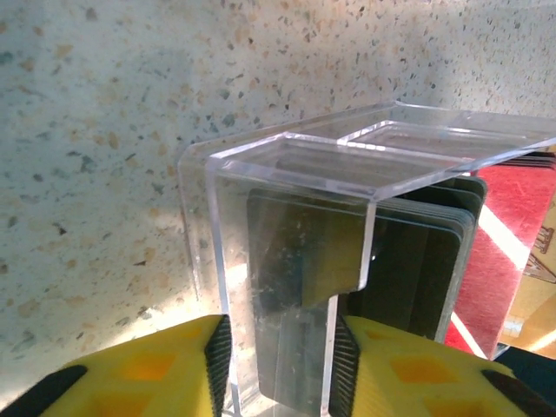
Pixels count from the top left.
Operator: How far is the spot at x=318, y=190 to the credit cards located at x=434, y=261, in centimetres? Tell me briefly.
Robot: approx 3.3 cm
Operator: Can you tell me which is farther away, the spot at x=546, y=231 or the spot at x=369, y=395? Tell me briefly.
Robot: The spot at x=546, y=231, by depth.
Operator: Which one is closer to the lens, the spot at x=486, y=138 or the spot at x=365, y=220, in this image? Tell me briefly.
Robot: The spot at x=365, y=220, it seems.
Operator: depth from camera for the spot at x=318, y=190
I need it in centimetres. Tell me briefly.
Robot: It's about 7.1 cm away.
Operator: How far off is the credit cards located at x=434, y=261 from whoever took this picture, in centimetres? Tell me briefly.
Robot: Roughly 7.8 cm.
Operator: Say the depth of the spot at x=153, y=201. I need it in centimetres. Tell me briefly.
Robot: Maybe 8.4 cm.
